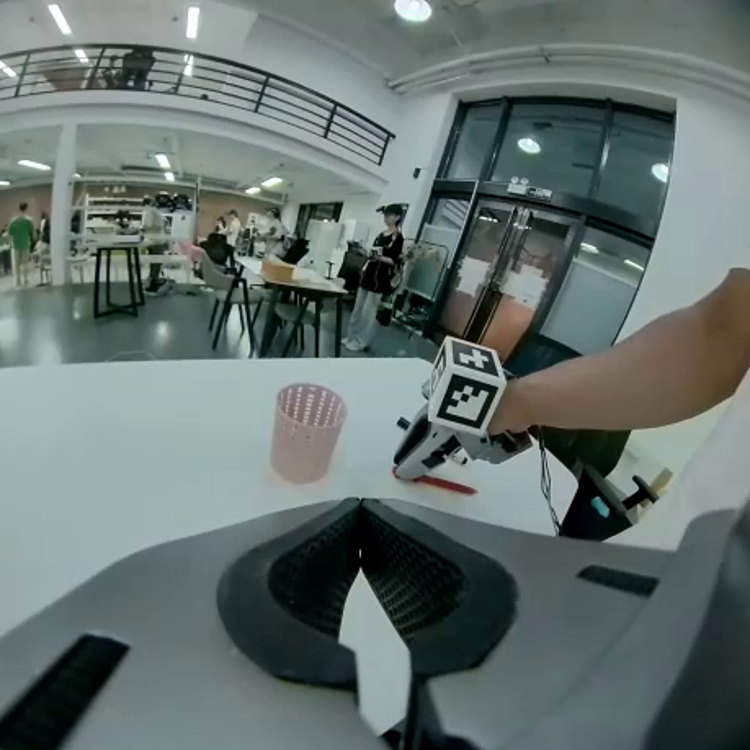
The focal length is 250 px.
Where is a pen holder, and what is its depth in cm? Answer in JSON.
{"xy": [309, 433], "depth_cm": 25.3}
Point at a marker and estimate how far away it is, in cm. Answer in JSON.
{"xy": [453, 486], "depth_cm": 35.4}
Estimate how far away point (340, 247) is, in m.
4.95
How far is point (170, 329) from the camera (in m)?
2.05
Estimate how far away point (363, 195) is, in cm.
474.1
